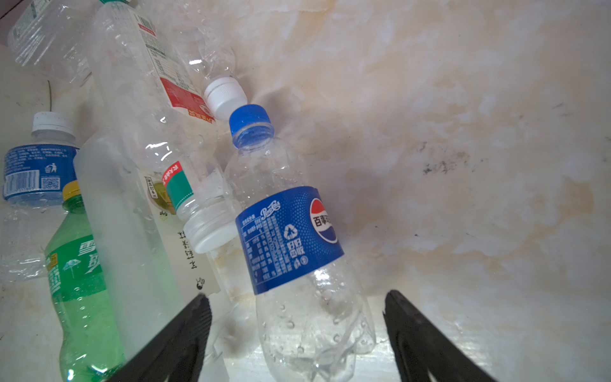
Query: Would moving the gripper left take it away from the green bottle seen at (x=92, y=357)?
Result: No.
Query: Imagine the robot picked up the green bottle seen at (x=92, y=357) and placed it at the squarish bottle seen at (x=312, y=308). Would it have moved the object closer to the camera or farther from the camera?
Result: Closer.
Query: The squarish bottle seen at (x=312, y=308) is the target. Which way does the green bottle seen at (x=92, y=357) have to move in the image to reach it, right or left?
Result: Right.
